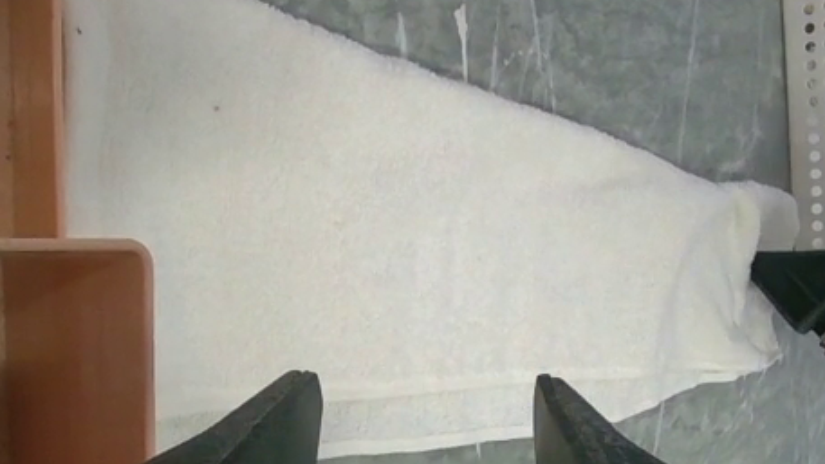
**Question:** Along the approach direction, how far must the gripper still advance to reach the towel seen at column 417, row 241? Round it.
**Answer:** 0.16 meters.

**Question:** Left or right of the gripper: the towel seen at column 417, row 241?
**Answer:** Left.

